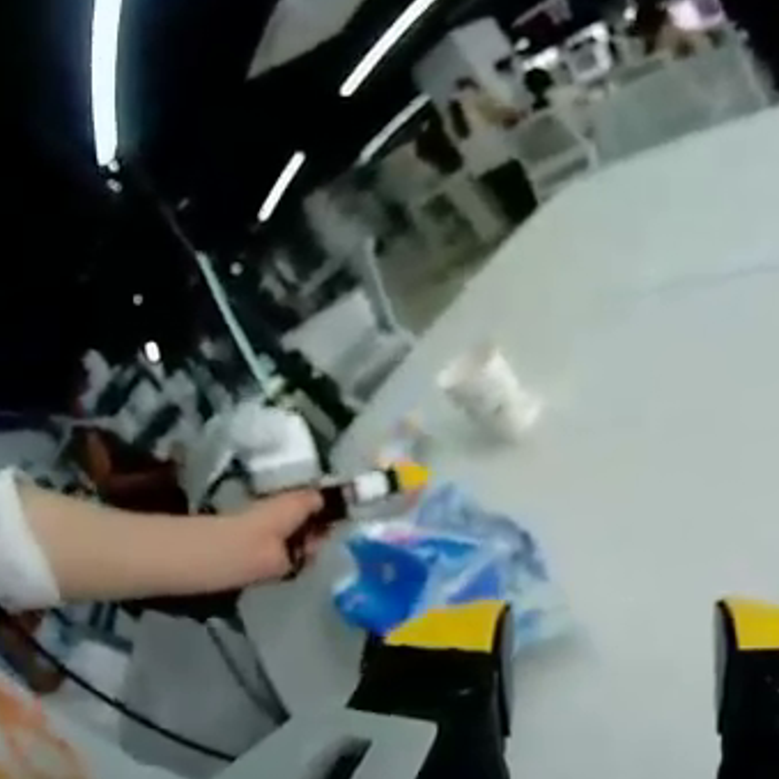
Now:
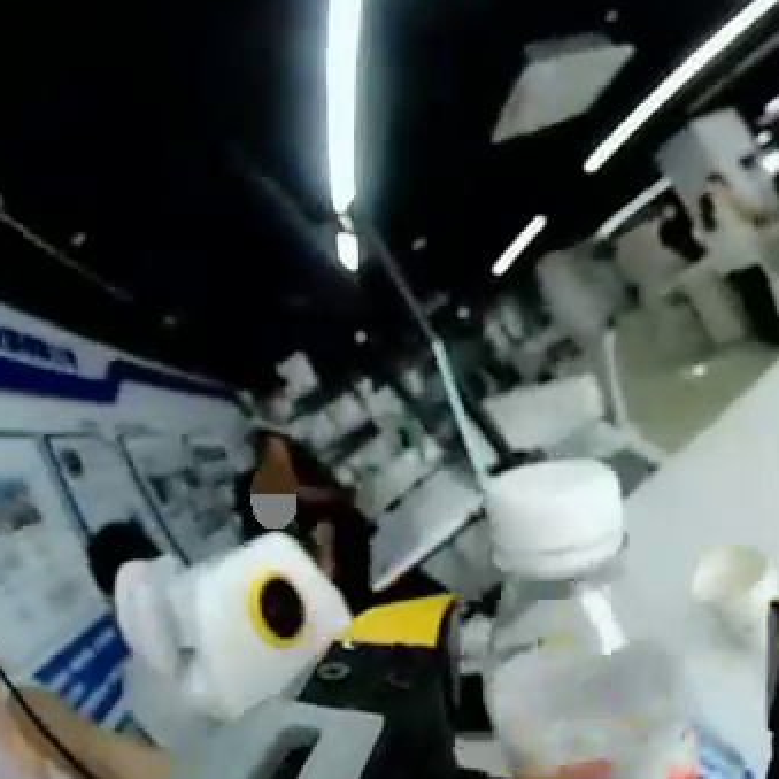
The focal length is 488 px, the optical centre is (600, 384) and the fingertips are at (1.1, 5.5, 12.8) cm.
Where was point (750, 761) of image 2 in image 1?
[524, 525]
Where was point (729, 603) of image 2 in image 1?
[470, 386]
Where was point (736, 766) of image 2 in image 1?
[513, 531]
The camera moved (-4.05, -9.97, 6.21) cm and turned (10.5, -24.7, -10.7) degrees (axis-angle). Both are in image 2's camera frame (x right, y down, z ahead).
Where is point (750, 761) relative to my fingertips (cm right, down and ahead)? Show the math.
Match in image 1: (524, 525)
Lens distortion: too large to triangulate
Depth ≈ 25.9 cm
Right of the camera ≈ 10.7 cm
Down from the camera ≈ 27.1 cm
Offset = (right, down, depth) - fingertips = (10.7, 27.1, 25.9) - (1.1, 5.5, 12.8) = (9.6, 21.6, 13.1) cm
Between the fingers? no
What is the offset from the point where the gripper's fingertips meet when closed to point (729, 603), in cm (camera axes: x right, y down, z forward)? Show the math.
Match in image 1: (470, 386)
Lens distortion: too large to triangulate
Depth ≈ 34.2 cm
Right of the camera ≈ 10.0 cm
Down from the camera ≈ 17.0 cm
Offset = (right, down, depth) - fingertips = (10.0, 17.0, 34.2) - (1.1, 5.5, 12.8) = (8.9, 11.5, 21.4) cm
Between the fingers? no
